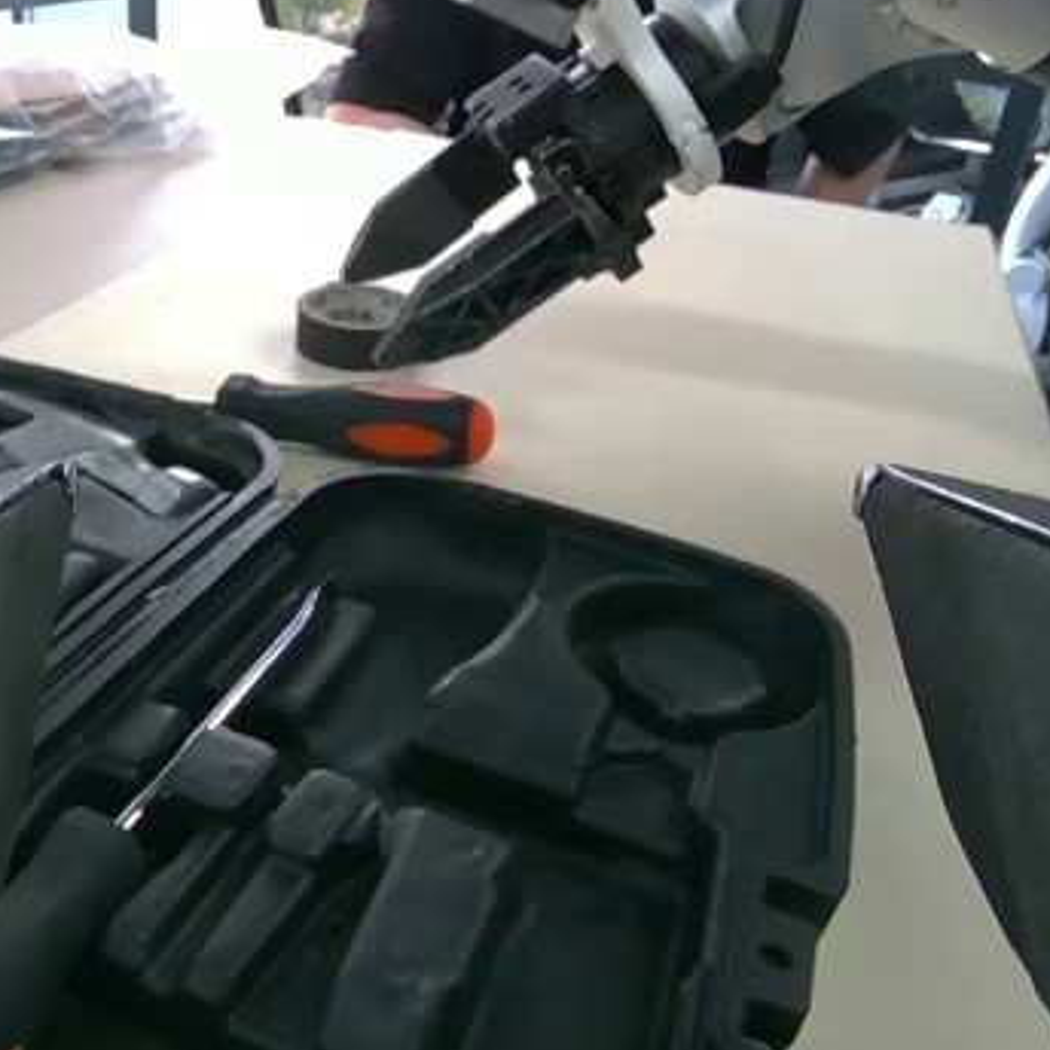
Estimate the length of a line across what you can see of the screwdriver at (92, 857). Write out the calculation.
Actual size ≈ 1.8 cm
Opposite edges: (49, 828), (135, 886)
Size in pixels = √((135 - 49)² + (886 - 828)²) = 104 px
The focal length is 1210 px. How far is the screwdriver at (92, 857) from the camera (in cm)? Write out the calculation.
Distance = focal length × actual size / size in pixels = 1210 × 1.8 / 104 = 20.9 cm
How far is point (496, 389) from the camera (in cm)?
44.6
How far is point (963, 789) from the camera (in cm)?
8.5
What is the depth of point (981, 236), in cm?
72.3
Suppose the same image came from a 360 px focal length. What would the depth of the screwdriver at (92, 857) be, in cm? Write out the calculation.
Distance = focal length × actual size / size in pixels = 360 × 1.8 / 104 = 6.2 cm
